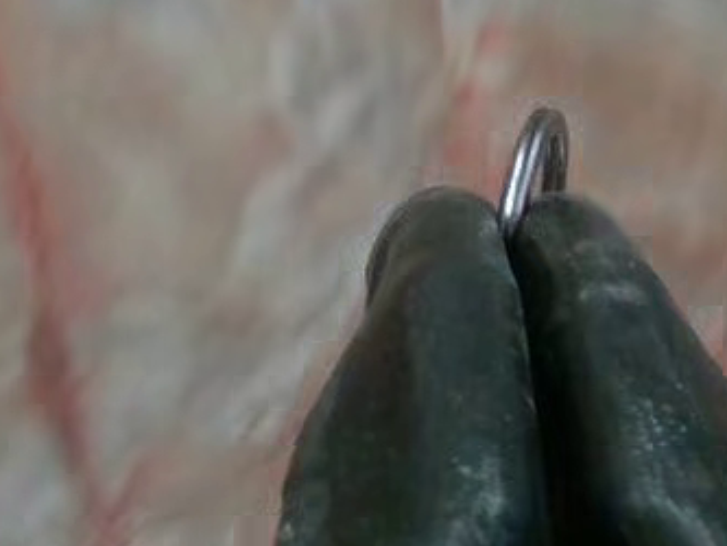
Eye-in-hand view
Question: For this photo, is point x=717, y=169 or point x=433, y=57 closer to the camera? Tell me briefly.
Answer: Should be point x=433, y=57.

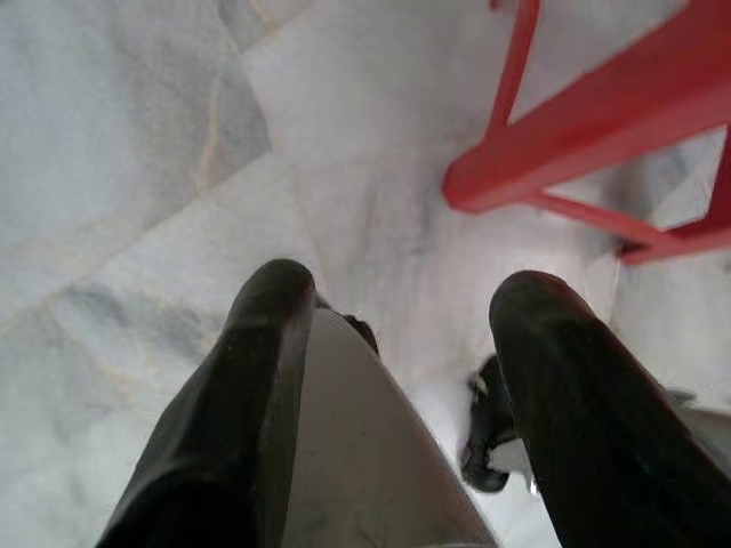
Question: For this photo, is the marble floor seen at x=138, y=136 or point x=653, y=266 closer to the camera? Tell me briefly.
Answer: Should be the marble floor seen at x=138, y=136.

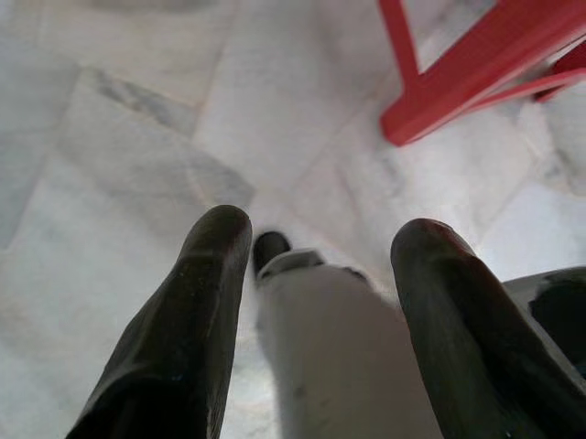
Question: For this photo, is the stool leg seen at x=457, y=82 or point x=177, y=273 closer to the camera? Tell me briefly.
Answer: Should be point x=177, y=273.

